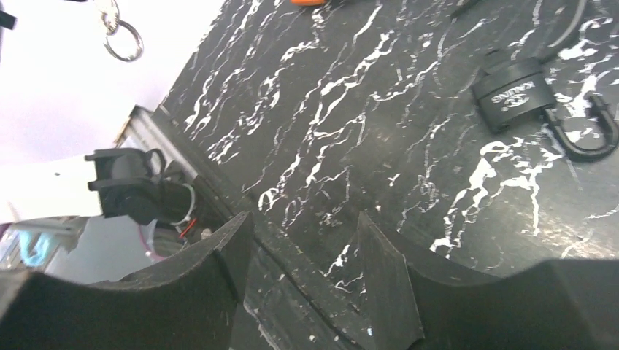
If the image is split into two equal columns numbered 0 and 1 from the right, which holds the black padlock @ (512, 90), column 0 or column 1?
column 0
Should a centred tool travel towards or away from the right side of the frame to grab the open shackle @ (579, 135)?
towards
